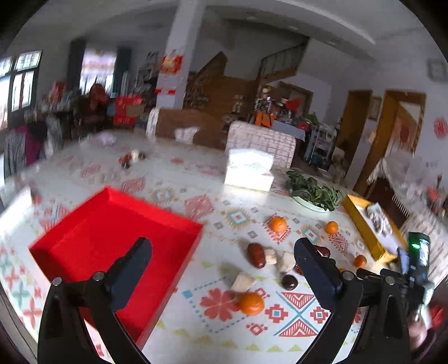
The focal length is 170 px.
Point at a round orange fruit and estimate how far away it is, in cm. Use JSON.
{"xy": [251, 302], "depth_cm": 18.3}
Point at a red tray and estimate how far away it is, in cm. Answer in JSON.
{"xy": [98, 231], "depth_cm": 24.7}
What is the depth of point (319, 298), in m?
0.064
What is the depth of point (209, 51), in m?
3.768
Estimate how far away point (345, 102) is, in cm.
293.5
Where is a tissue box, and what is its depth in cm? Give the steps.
Position in the image: (238, 176)
Opposite edges: (226, 172), (272, 182)
Apparent span = sqrt((272 - 226)^2 + (182 - 172)^2) = 47 px
Actual span ≈ 13.8 cm
Distance = focal length * actual span / apparent span = 170 * 13.8 / 47 = 49.9 cm
